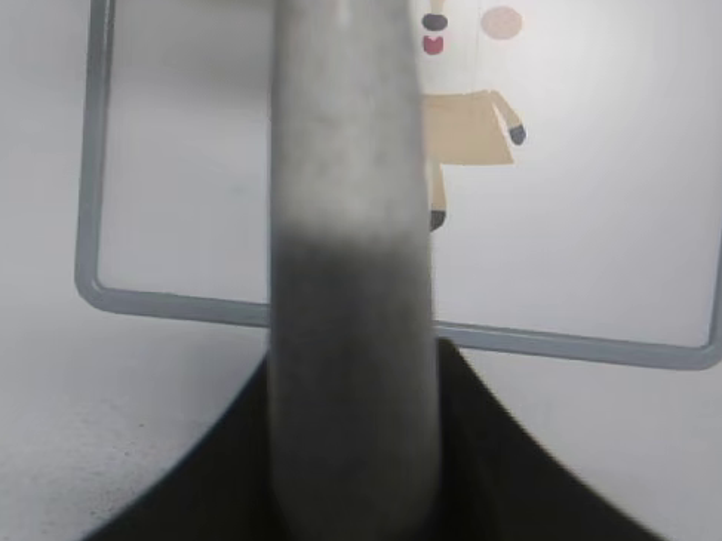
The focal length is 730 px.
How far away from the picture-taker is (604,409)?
9.85 inches

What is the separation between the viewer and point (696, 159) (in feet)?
0.77

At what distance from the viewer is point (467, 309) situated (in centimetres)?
24.4

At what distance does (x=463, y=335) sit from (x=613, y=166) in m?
0.07

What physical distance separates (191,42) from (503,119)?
0.348 ft

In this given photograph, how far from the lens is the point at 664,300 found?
23.9 centimetres

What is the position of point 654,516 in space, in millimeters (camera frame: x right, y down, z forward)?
(101, 84, 253)

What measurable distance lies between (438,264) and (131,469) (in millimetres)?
131

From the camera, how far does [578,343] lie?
243 mm

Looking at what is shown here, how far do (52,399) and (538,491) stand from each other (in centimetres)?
22.7

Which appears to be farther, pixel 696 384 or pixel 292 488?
pixel 696 384

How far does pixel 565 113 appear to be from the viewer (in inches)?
9.25

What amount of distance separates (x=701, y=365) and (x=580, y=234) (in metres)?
0.06

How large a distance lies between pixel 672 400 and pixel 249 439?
19.8 cm

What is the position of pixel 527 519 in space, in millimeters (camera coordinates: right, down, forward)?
(16, 24, 71)

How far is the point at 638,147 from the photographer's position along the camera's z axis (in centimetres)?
23.5

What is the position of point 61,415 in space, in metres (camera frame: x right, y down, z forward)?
(-0.106, 0.051, 0.263)

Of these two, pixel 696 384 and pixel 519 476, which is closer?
pixel 519 476

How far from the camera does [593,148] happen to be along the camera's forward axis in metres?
0.24

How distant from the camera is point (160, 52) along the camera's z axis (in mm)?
242

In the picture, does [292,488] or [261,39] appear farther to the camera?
[261,39]
